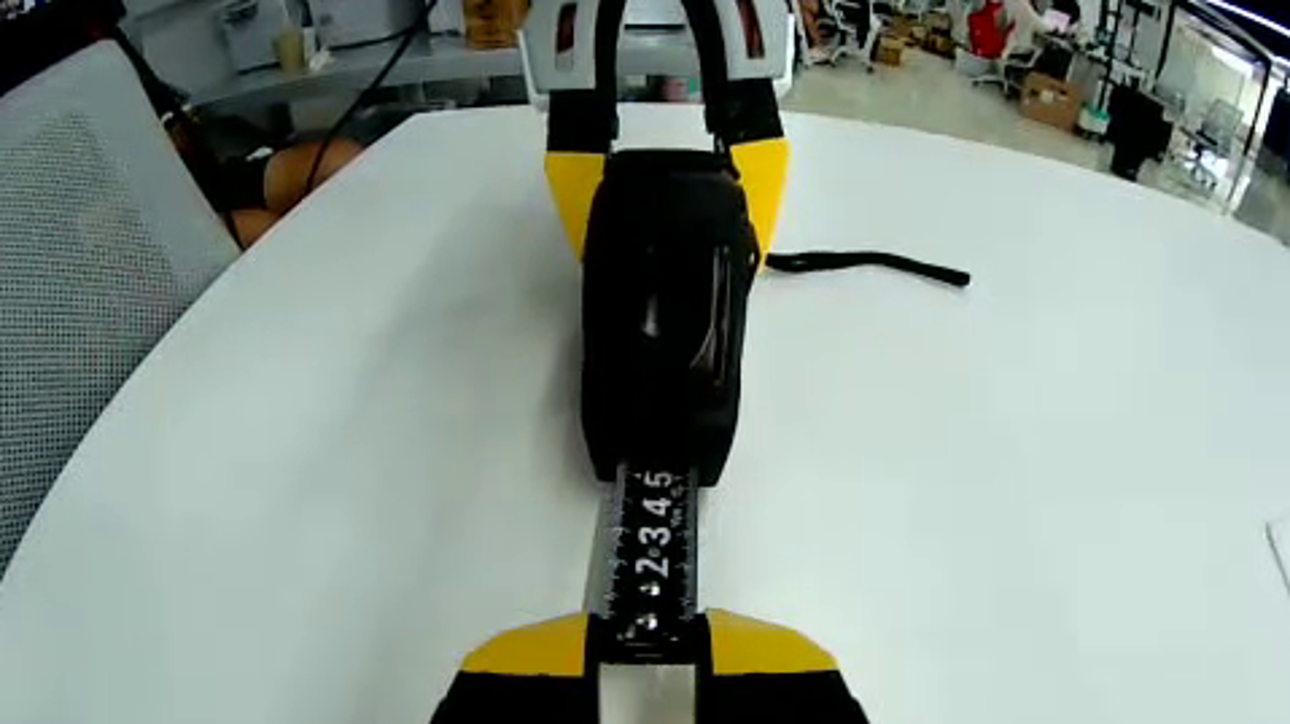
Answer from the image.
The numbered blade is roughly 2.0 cm across.
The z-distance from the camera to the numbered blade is 11.5 cm.
